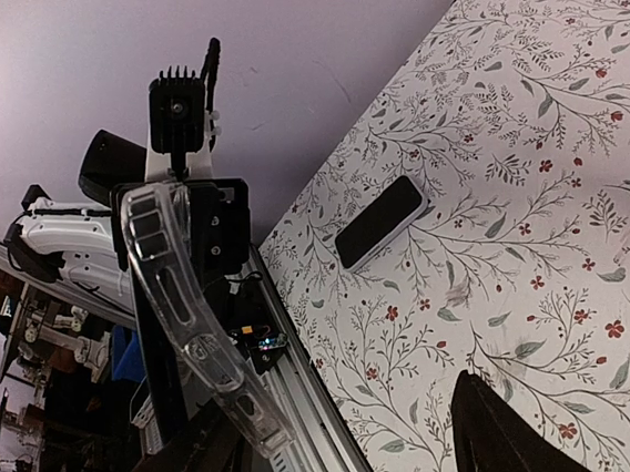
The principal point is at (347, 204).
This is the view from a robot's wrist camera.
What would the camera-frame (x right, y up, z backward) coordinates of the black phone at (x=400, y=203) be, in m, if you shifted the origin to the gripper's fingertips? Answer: [0.072, 0.054, -0.411]
